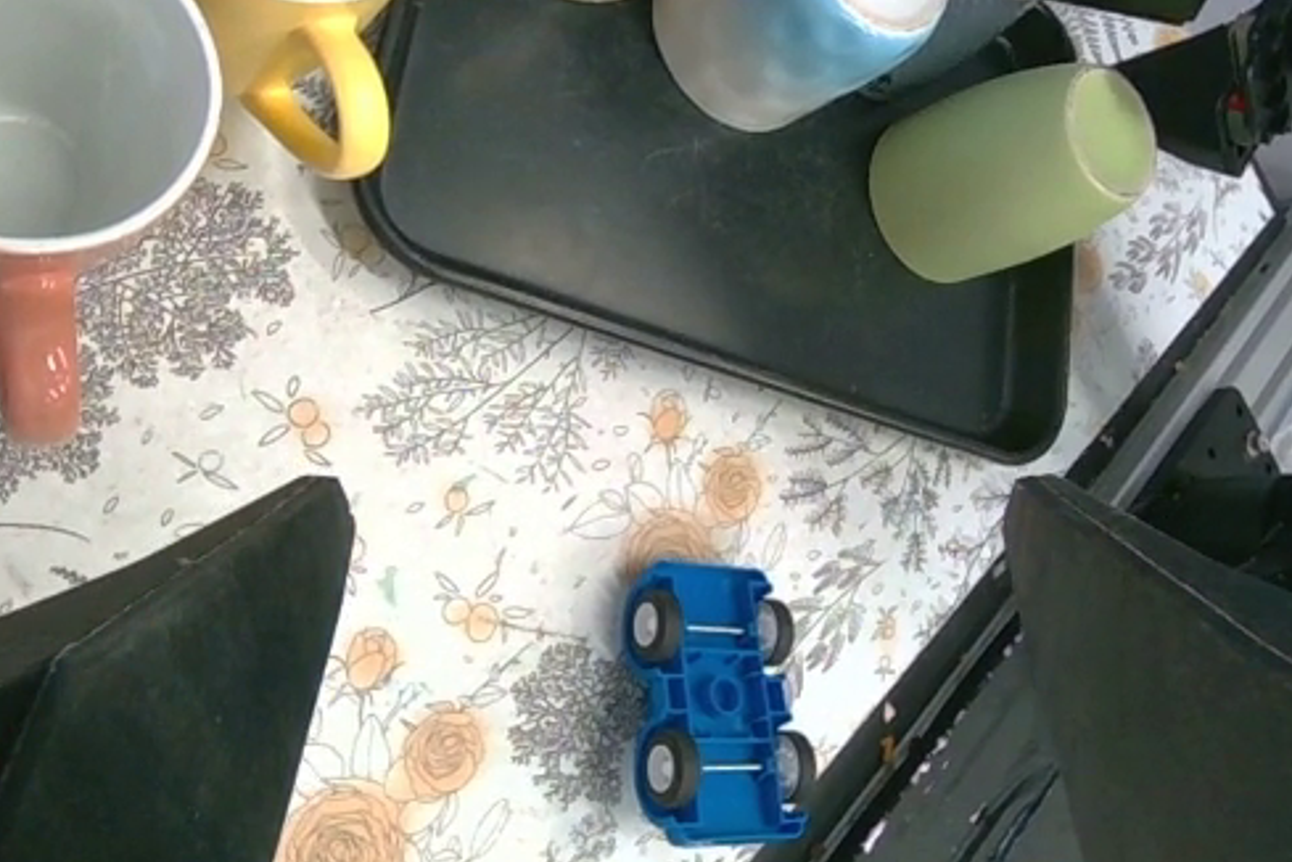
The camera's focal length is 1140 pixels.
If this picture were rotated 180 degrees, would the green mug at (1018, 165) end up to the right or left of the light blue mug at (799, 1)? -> left
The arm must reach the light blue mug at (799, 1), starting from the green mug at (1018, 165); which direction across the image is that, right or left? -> left
